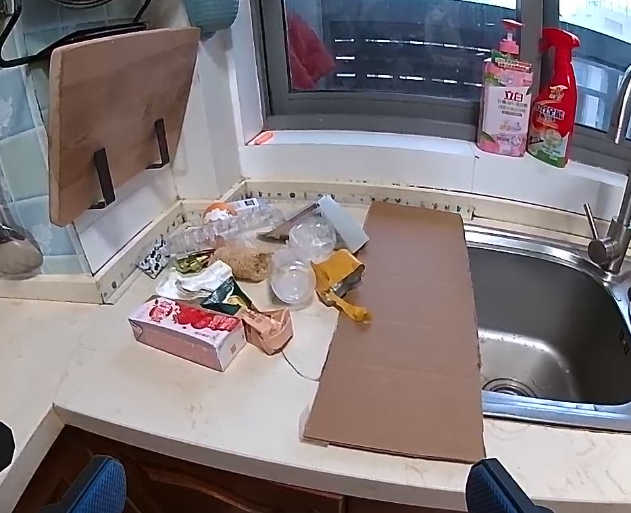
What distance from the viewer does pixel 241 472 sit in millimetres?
356

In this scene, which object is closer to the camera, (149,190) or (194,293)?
(194,293)

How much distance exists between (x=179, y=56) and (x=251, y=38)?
10.60 inches

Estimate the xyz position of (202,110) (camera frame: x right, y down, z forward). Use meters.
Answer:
(-0.183, -0.252, 0.666)

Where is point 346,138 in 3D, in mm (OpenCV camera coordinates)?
(60, -226, 785)

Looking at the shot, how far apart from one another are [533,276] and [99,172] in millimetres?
690

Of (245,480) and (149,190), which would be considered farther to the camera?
(149,190)

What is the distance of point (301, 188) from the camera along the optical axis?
797 mm

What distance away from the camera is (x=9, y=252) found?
0.53 metres

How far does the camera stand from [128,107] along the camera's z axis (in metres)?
0.50

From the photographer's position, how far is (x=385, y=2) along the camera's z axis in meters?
0.75

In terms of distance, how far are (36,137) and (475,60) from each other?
784mm

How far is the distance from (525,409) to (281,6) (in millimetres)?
851

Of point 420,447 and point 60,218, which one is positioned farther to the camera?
point 60,218

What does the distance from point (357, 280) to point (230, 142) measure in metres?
0.40

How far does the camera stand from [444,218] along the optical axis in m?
0.70

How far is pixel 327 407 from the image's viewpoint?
373mm

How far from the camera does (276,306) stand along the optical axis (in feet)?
1.71

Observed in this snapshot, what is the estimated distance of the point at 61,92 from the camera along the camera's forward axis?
35.7 cm

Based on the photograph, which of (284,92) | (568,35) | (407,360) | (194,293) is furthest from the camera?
(284,92)

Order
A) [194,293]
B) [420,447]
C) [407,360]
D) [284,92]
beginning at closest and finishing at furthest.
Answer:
[420,447] → [407,360] → [194,293] → [284,92]

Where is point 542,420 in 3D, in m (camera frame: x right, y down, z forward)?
(0.228, 0.149, 0.350)

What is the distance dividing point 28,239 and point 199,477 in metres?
0.43
